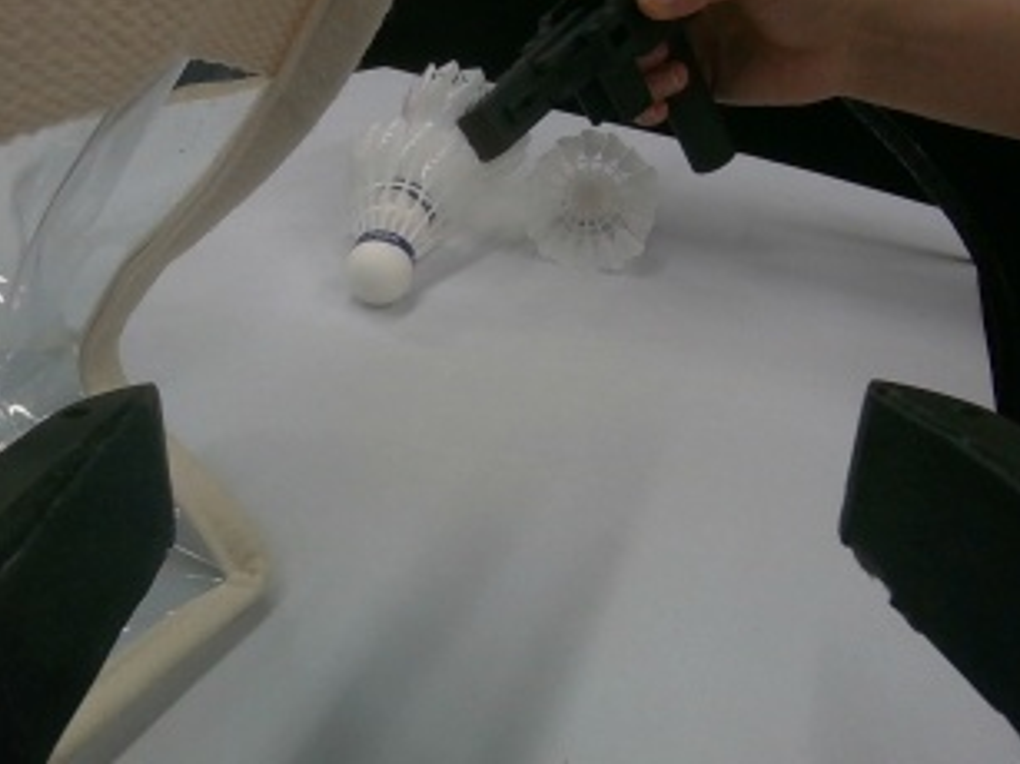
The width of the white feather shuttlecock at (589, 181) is 5.9 cm.
